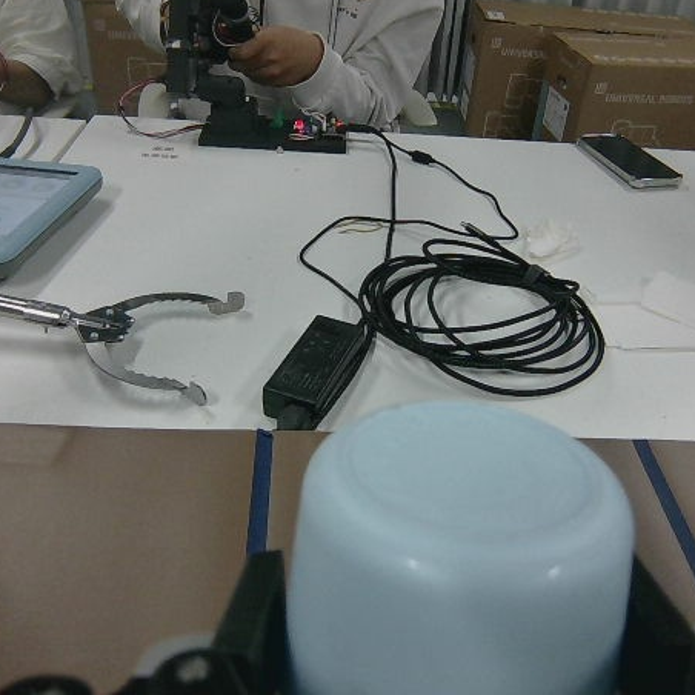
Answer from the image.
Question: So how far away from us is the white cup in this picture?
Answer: 0.11 m

